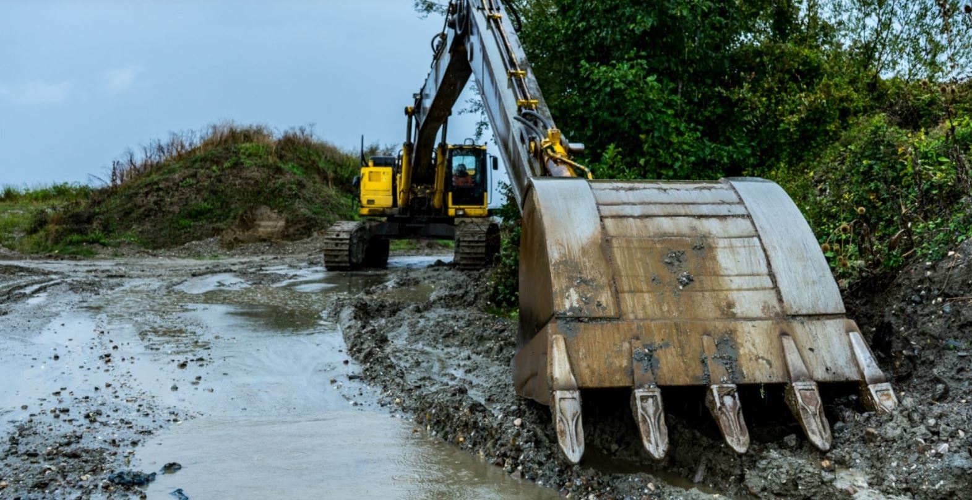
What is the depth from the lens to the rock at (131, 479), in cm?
376.8
